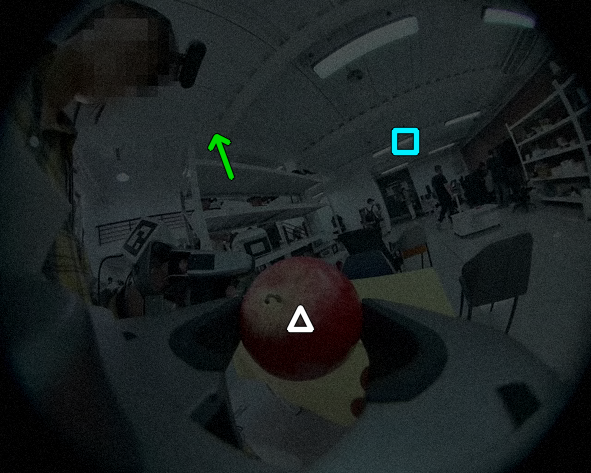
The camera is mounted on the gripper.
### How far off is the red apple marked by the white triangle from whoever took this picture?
Approx. 0.2 feet.

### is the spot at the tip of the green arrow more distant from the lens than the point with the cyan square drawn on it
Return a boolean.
False

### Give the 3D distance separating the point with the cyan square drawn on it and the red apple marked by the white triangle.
Approx. 14.3 feet.

